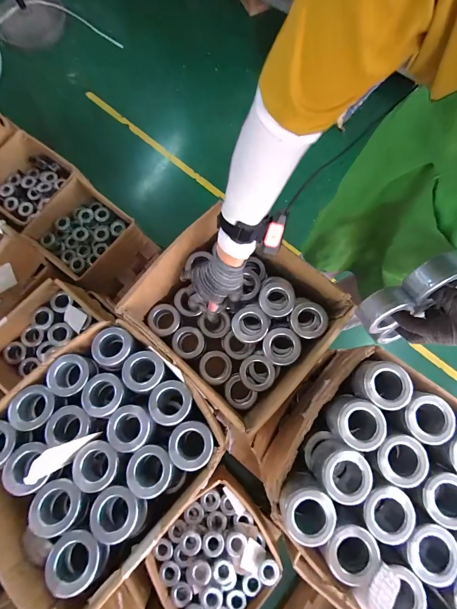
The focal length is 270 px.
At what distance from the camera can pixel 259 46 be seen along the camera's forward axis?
59.33 inches

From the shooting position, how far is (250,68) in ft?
5.188

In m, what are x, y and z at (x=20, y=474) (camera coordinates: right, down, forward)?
(-0.319, 0.261, 0.412)

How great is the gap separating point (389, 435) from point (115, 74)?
6.543 feet

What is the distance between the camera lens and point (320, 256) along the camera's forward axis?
2.424 feet

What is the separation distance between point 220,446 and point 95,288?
87.4 centimetres

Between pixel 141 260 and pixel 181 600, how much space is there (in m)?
1.234

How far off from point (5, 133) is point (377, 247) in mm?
1407

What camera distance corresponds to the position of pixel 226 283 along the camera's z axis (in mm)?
492

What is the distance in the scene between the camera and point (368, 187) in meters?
0.460

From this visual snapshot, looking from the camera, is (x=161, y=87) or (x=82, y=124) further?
(x=161, y=87)

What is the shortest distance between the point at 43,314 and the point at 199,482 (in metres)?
0.741

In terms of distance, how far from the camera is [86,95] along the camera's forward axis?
1.366 meters

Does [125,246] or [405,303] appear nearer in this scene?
[405,303]

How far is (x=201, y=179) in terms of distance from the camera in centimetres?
137.7

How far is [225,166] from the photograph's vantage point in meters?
2.075

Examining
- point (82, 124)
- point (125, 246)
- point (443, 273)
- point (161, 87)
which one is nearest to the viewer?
point (443, 273)

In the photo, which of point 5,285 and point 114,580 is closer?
point 114,580

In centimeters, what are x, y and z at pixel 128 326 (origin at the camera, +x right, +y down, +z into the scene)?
(-18.6, 4.1, 49.7)

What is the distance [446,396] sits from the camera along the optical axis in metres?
0.432

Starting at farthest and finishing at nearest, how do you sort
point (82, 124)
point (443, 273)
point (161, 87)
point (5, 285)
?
point (161, 87) → point (82, 124) → point (5, 285) → point (443, 273)

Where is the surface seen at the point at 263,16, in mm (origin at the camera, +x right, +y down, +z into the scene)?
(203, -1687, 1575)

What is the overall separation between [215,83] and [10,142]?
118.6cm
